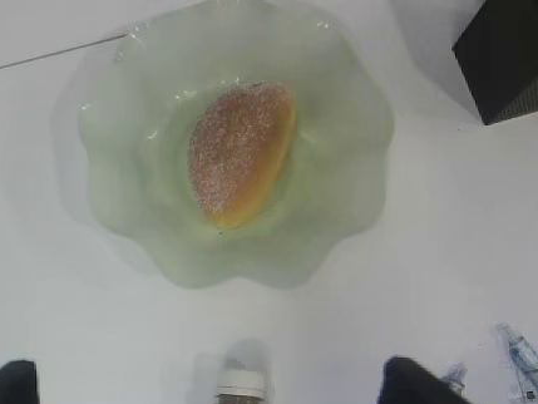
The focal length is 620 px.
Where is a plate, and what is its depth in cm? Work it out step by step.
Position in the image: (349, 198)
Edge pixels: (82, 141), (390, 141)
Apparent size = 390 − 82 = 308 px
Physical size ≈ 21.5 cm
Depth = focal length × physical size ÷ apparent size = 620 × 21.5 ÷ 308 = 43.3 cm
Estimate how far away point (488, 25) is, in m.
0.444
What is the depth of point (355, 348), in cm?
44.8
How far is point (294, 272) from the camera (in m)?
0.453
